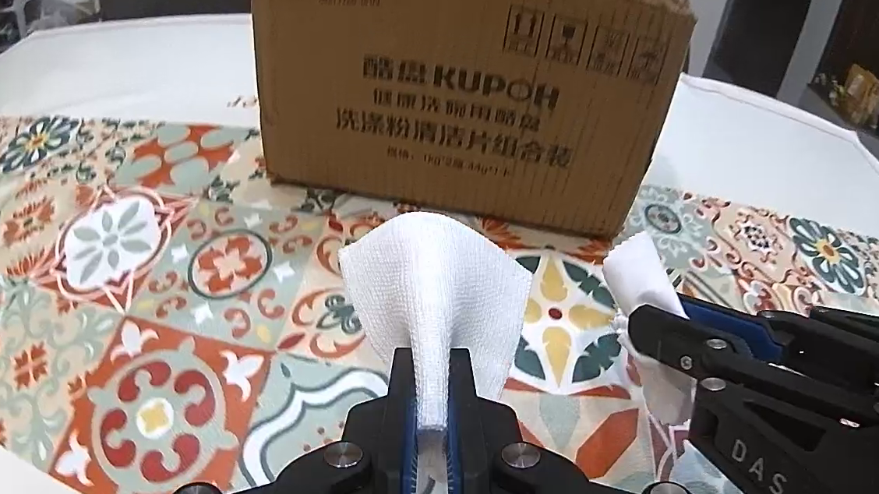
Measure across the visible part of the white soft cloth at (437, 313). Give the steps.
Actual size ≈ 5.2 cm
Edges: (374, 349), (521, 267)
Apparent size = sqrt((521 - 374)^2 + (349 - 267)^2) = 168 px
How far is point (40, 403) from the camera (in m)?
0.173
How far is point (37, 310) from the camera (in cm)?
21.1
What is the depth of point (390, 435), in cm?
8.3
